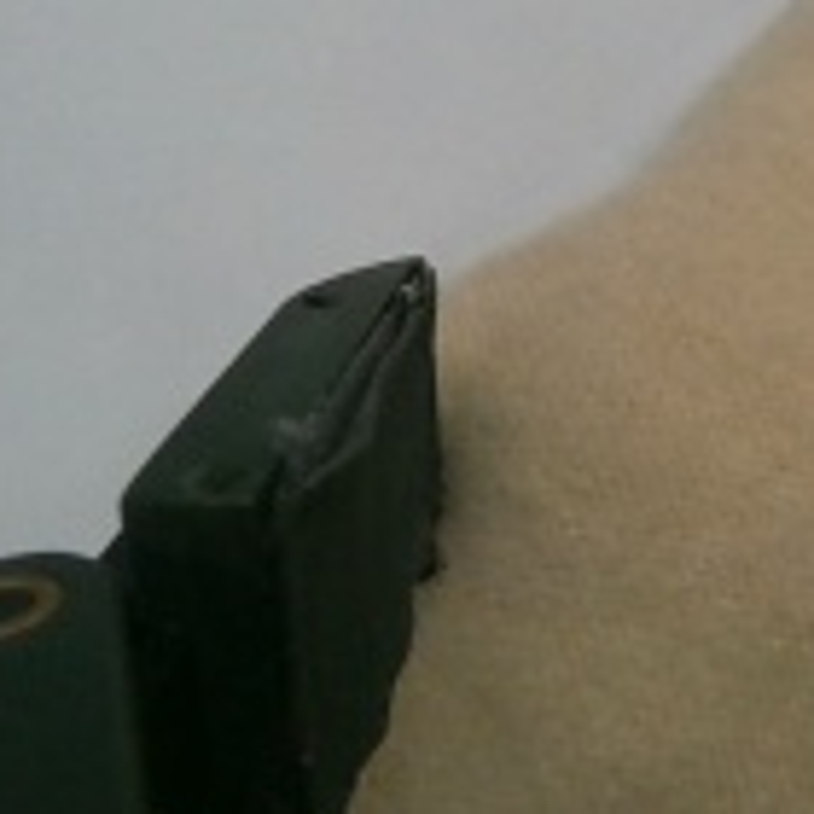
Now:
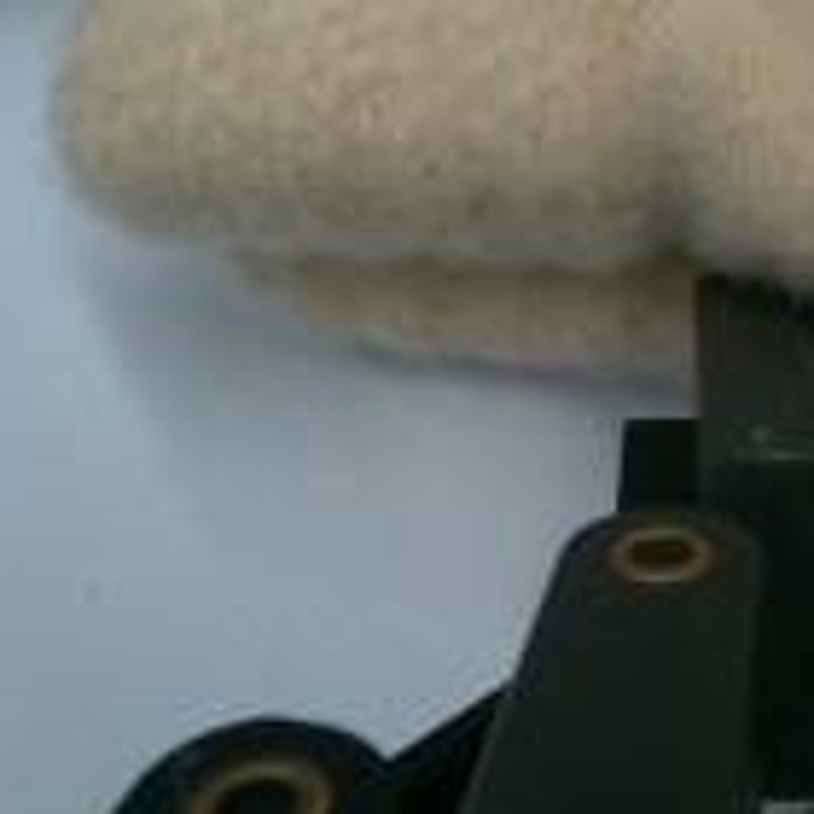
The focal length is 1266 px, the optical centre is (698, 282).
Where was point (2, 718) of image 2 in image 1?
out of view
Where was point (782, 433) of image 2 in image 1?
on the gripper
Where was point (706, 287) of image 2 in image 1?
moved
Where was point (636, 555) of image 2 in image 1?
on the gripper
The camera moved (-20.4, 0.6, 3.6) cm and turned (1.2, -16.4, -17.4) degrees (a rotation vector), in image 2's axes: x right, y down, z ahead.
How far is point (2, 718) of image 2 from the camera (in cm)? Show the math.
Same point in image 1: out of view, so can't triangulate
Estimated depth ≈ 10.9 cm
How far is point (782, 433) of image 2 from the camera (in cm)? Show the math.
Same point in image 1: it moves with the camera, so can't triangulate
Estimated depth ≈ 7.4 cm
